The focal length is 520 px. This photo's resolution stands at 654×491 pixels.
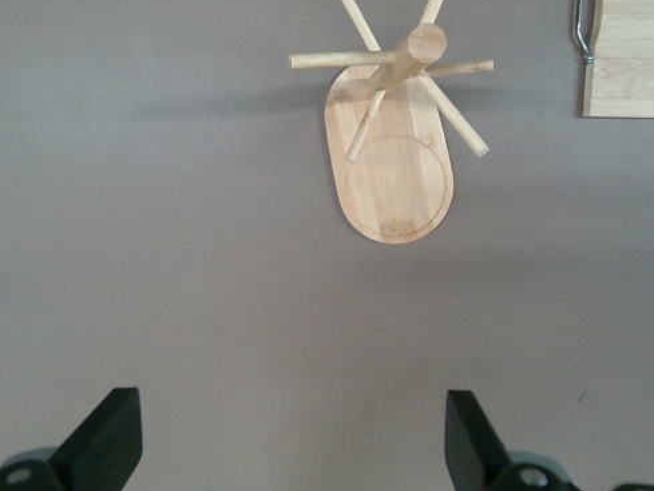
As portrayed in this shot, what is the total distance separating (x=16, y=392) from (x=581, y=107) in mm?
783

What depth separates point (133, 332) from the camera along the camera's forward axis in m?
0.649

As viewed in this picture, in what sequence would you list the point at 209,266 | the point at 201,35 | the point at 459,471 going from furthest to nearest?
the point at 209,266, the point at 201,35, the point at 459,471

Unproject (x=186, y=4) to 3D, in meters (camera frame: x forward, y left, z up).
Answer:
(0.577, 0.160, 0.275)

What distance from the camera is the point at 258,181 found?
0.617 metres

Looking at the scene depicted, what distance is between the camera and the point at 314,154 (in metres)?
0.613

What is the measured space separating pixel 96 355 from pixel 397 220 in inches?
16.19

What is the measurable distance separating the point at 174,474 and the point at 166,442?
0.047 m

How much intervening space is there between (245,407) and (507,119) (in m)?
0.483

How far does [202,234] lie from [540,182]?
416 millimetres

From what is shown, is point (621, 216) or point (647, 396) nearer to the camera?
point (621, 216)

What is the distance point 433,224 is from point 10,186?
509 mm

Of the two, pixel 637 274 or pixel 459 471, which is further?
pixel 637 274

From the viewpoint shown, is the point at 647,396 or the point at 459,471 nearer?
the point at 459,471

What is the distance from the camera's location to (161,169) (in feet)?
2.006

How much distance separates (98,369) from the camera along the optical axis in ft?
2.157

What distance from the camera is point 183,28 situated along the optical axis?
1.908 feet

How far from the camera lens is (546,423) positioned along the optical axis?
2.260 ft

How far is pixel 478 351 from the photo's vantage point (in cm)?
66.7

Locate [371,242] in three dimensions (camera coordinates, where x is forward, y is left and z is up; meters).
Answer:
(0.635, -0.054, 0.004)

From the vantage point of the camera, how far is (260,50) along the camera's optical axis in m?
0.588

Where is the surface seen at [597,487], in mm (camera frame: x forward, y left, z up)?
(709, -365, -326)

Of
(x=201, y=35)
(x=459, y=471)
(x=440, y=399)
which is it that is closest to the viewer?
(x=459, y=471)
